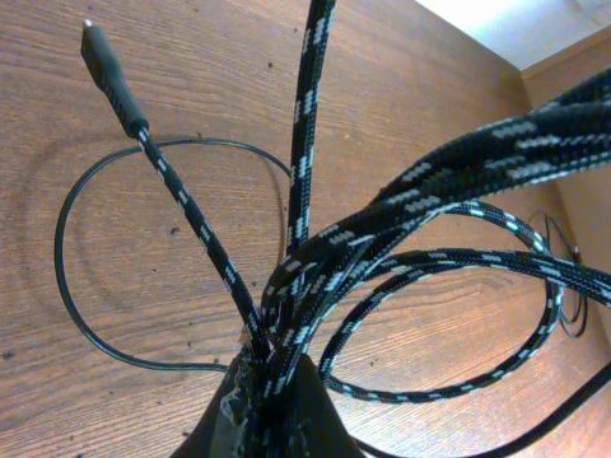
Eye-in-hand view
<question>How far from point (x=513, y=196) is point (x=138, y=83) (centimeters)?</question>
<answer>59.3 cm.</answer>
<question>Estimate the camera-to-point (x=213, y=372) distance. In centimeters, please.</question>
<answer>23.8 cm.</answer>
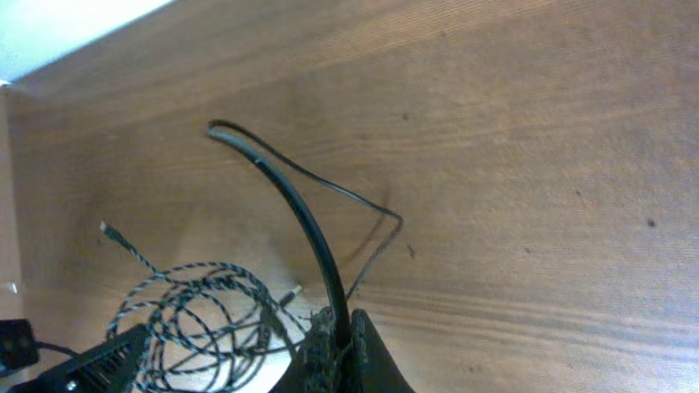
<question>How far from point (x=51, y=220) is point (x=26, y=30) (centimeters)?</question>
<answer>33.9 cm.</answer>
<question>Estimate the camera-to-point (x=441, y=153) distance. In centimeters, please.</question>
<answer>32.9 cm.</answer>
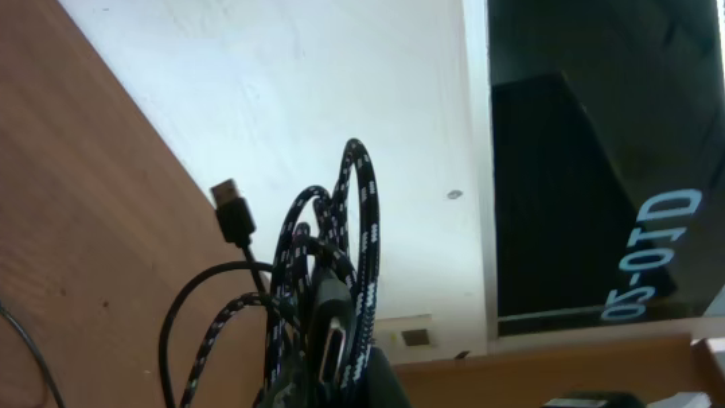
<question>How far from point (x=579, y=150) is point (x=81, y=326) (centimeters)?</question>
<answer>61.4 cm.</answer>
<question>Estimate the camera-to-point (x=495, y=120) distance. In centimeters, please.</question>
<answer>56.0 cm.</answer>
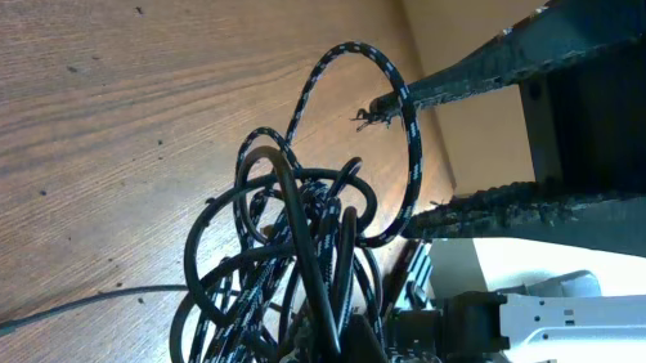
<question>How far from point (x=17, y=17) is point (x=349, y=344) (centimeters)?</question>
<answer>28.4 cm.</answer>
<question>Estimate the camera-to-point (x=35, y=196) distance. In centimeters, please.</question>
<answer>24.3 cm.</answer>
